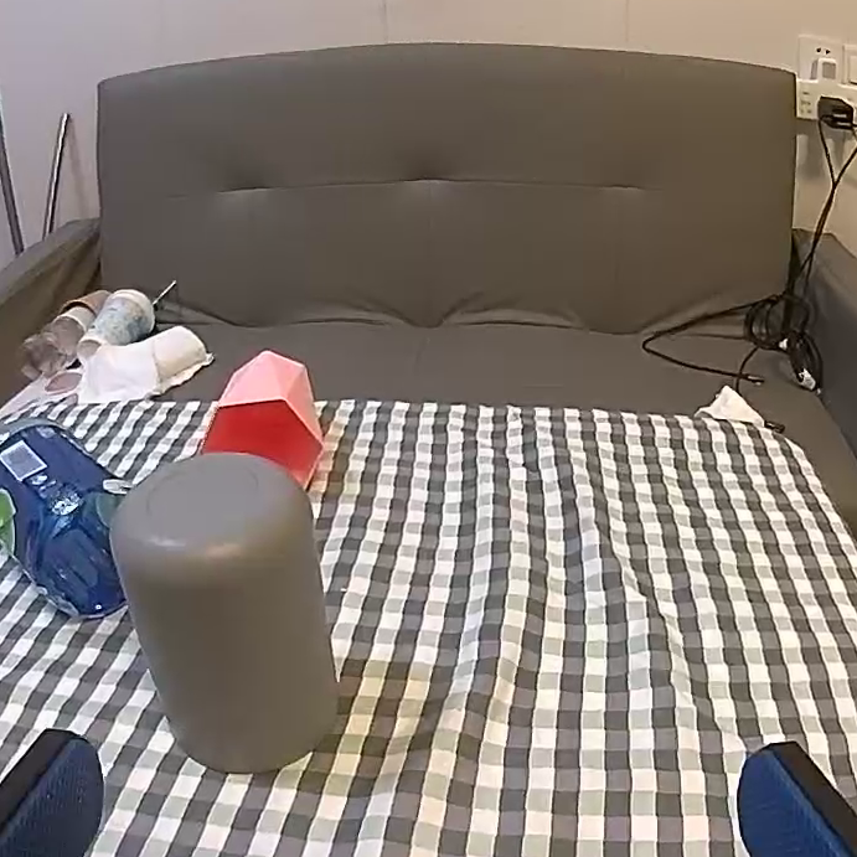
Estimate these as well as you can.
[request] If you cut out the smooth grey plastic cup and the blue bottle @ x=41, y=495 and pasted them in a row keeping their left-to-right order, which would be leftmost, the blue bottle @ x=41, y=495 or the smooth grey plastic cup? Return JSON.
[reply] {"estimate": "the blue bottle"}
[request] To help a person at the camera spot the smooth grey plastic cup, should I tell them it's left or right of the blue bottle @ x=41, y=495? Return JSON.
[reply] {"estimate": "right"}
